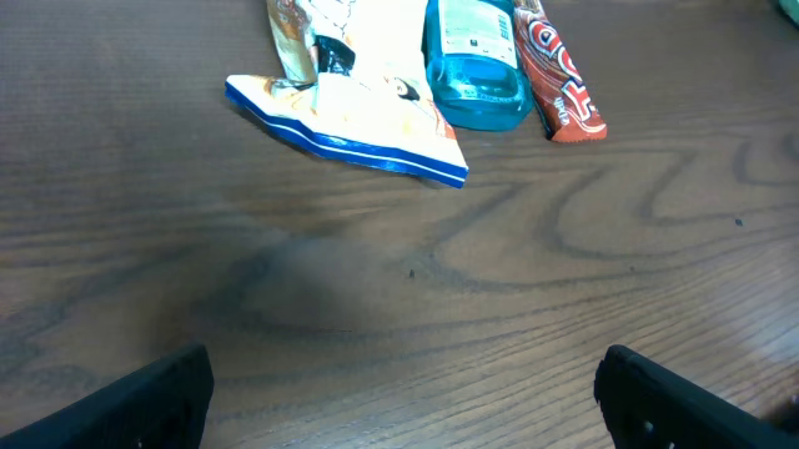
### Does the extended centerline of the gripper come within 4 centimeters of the blue mouthwash bottle @ x=478, y=81? Return JSON.
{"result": false}

### How much more must the gripper move forward for its fingers to be level with the blue mouthwash bottle @ x=478, y=81? Use cm. Roughly is fine. Return JSON.
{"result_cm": 21}

### In this picture, the snack bag @ x=347, y=106 is left of the gripper or right? Return JSON.
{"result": "left"}

### How much approach distance remains between the fingertips and the snack bag @ x=347, y=106? Use cm. Roughly is fine. Return JSON.
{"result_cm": 16}

### How much up or down, in end-effector terms, separates the jaws' aim from the snack bag @ x=347, y=106? Use cm. Roughly is fine. Return JSON. Positive means down.
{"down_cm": -3}

